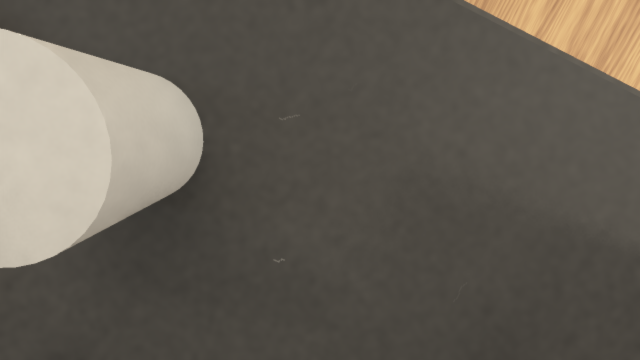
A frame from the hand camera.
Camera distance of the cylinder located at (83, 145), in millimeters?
Approx. 46 mm.
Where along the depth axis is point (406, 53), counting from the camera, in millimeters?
Approx. 85 mm.
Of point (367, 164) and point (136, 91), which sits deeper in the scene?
Point (367, 164).
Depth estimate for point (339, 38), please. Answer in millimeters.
Approx. 84 mm.
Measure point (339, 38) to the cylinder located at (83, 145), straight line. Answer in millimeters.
Approx. 56 mm.
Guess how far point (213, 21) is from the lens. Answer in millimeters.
Approx. 83 mm.
